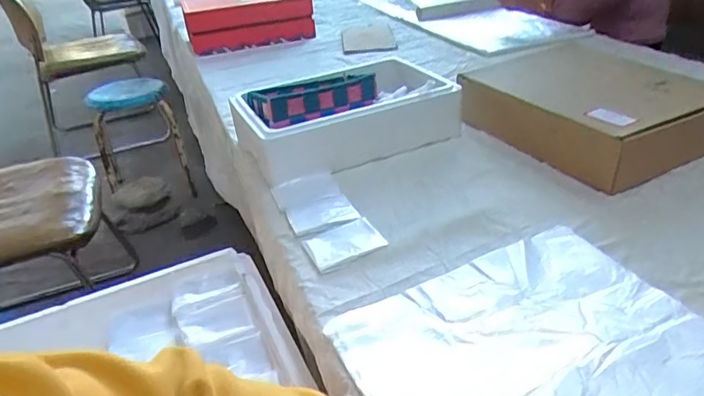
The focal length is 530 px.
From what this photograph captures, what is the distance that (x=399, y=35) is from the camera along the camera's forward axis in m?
1.274

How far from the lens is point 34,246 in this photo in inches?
41.36

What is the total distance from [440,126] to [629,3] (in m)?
0.657

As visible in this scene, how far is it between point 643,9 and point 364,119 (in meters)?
0.774

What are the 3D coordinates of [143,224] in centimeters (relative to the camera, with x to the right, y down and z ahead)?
(-65.8, 8.2, 167.1)

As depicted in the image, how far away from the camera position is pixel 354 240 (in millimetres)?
624

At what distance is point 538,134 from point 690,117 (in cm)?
17.3

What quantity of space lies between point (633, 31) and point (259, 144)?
893 mm

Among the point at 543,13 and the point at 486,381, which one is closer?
the point at 486,381

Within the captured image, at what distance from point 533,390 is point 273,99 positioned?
53.7 centimetres

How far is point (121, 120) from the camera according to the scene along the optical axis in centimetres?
226.2

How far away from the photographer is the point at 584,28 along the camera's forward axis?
116.1 cm

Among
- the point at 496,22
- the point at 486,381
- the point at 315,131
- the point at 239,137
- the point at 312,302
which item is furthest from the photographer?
the point at 496,22

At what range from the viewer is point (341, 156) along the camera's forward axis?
764 millimetres

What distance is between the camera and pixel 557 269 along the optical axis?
1.805 ft

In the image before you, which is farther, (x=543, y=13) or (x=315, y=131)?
(x=543, y=13)

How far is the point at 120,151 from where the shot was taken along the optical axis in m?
1.957

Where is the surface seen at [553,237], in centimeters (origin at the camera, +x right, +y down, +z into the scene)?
(22.7, 4.4, 59.6)

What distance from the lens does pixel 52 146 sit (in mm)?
2448

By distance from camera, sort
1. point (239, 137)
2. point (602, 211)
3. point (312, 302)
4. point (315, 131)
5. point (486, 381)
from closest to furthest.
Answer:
point (486, 381), point (312, 302), point (602, 211), point (315, 131), point (239, 137)

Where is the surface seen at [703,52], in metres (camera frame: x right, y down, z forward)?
(1.128, -0.467, 1.700)

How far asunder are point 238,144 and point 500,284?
51.3cm

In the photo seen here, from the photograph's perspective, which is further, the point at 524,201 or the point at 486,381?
the point at 524,201
